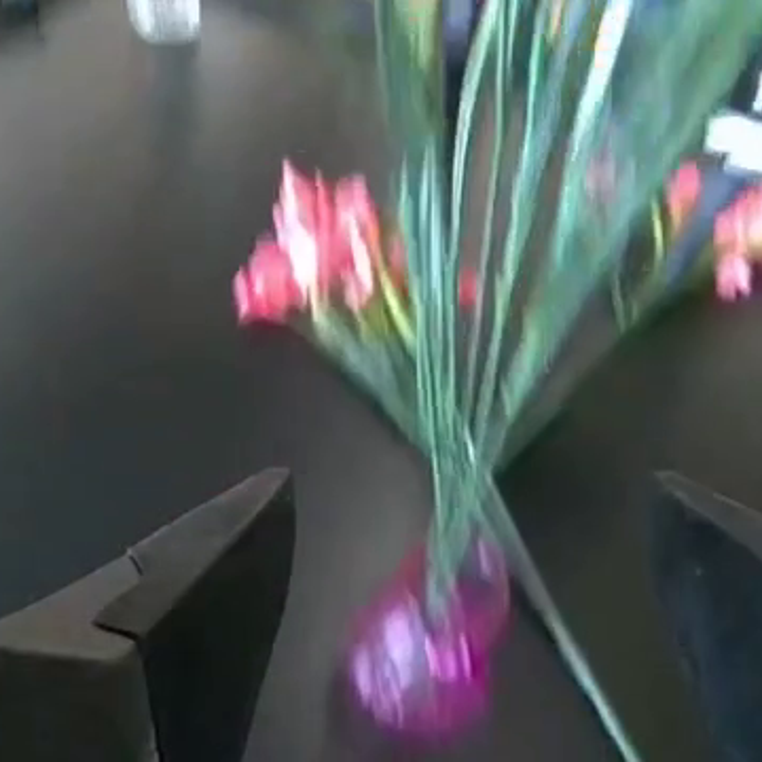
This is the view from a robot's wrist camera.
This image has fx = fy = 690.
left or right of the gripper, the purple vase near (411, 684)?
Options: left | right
left
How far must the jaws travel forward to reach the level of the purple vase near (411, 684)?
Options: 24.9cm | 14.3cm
14.3cm
